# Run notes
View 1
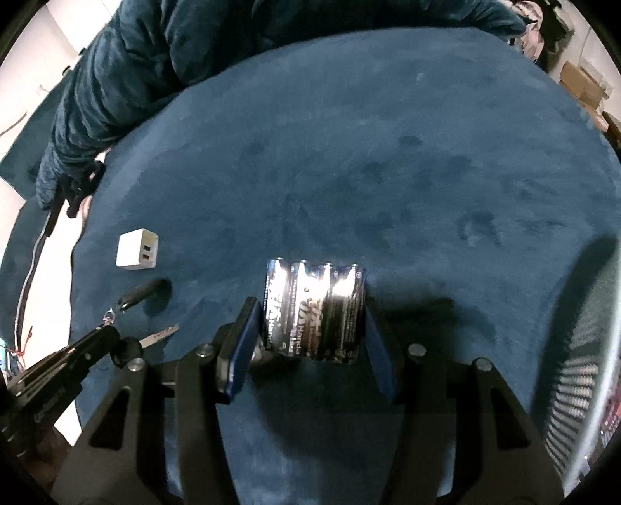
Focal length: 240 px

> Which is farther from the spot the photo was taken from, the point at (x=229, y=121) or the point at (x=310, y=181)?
The point at (x=229, y=121).
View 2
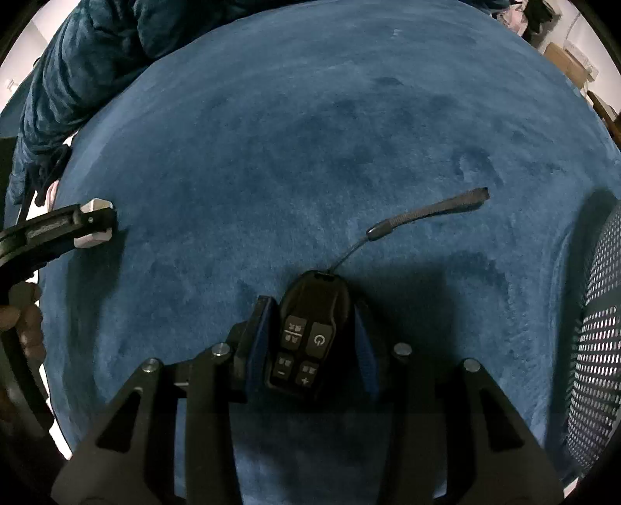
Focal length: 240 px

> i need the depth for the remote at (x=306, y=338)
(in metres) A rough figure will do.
Roughly 0.10 meters.
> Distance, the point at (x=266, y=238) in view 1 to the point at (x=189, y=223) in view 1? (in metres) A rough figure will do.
Roughly 0.10 meters.
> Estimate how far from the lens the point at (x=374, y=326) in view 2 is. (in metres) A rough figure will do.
Roughly 0.09 meters.
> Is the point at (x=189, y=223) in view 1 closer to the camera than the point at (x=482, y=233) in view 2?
No.
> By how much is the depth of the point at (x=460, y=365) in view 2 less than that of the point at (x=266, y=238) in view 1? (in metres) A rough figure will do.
0.13 meters.
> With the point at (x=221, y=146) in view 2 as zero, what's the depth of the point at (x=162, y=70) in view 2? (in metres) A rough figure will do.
Roughly 0.13 meters.
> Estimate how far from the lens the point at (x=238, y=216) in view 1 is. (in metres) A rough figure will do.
Roughly 0.21 meters.
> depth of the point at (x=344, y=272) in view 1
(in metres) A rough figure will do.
Roughly 0.11 meters.
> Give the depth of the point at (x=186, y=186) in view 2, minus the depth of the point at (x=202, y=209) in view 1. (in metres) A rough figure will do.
-0.07 meters.
